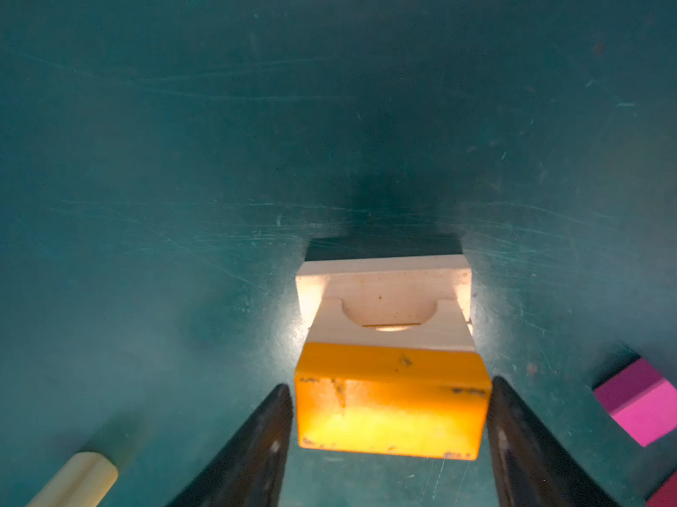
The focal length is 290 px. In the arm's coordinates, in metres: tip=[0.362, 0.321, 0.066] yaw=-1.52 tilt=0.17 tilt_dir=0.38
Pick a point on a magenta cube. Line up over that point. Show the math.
Magenta cube: pixel (643, 402)
Going straight down, the gripper lands at: (378, 399)
Offset right in the picture ≈ 0.124 m
Offset up in the picture ≈ -0.036 m
Picture right, in the arm's axes = (cos(yaw), sin(yaw)) = (cos(-1.52), sin(-1.52)) = (0.051, -0.999)
Picture up, in the arm's axes = (-sin(yaw), cos(yaw)) = (0.999, 0.051)
Move = offset right · picture right + offset up · picture up = 0.124 · (0.051, -0.999) + (-0.036) · (0.999, 0.051) = (-0.030, -0.126) m
Target = tip + move = (0.362, 0.321) + (-0.030, -0.126) = (0.332, 0.195) m
Length of the move = √((-0.030)² + (-0.126)²) = 0.130 m
Lined up before moving (within 0.02 m)? 0.130 ≥ 0.02, so no
